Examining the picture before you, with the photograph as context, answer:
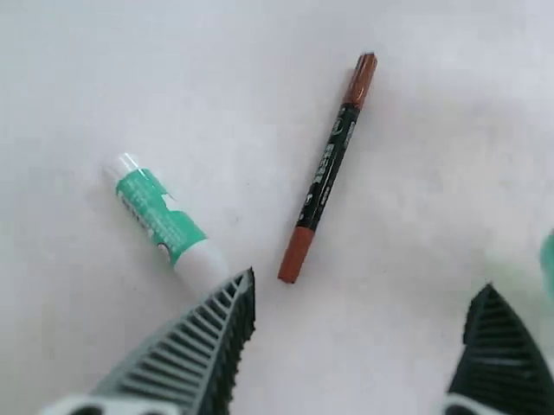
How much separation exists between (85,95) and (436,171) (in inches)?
7.65

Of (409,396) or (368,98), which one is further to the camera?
(368,98)

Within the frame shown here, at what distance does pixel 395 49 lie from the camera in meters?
0.236

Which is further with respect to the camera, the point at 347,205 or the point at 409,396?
the point at 347,205

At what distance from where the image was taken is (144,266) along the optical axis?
6.95 inches

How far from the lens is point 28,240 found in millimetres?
181

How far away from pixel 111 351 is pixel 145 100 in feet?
0.430

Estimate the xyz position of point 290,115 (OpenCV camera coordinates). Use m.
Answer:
(0.008, -0.051, 0.214)

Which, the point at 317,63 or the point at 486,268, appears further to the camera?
the point at 317,63

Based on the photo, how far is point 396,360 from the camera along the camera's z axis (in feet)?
0.532

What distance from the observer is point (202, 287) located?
159mm

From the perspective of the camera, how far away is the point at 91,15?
247 millimetres

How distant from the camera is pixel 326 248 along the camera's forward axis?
18.3 cm

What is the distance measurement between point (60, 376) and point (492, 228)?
0.200m

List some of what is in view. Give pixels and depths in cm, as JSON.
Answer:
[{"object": "brown marker", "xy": [327, 169], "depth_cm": 19.0}]

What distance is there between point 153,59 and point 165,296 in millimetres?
142

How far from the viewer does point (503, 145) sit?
0.208 m

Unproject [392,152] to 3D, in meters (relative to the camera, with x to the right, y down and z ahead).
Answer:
(0.061, -0.029, 0.205)
